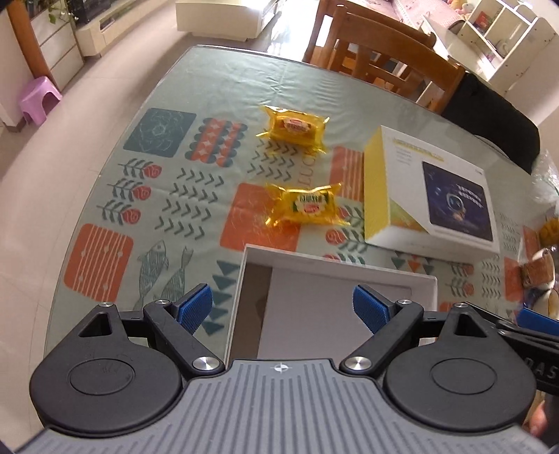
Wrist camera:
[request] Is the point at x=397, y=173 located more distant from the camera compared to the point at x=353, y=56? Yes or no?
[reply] No
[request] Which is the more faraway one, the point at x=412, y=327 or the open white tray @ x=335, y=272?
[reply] Given the point at x=412, y=327 and the open white tray @ x=335, y=272, the farther one from the lens is the open white tray @ x=335, y=272.
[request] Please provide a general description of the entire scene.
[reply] A black two-fingered gripper is positioned above a table covered with a patterned green and rust-coloured cloth. On the table are two small items in shiny golden wrappers, an open white box and a closed box with white, yellow and dark blue areas. Wooden chair backs and a pale floor are visible in the background.
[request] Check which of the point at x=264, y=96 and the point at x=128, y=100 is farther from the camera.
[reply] Between the point at x=128, y=100 and the point at x=264, y=96, the one that lies farther from the camera is the point at x=128, y=100.
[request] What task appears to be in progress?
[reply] Possibly placing wrapped items into a box.
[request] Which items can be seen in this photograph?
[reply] Two gold-wrapped items, an open white box, a closed box, a patterned tablecloth, wooden chairs and a black gripper are visible.
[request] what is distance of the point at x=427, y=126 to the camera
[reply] The camera sees the point at x=427, y=126 at a depth of 50.9 centimetres.
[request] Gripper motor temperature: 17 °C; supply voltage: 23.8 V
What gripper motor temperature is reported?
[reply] The reported gripper motor temperature is 17 °C.
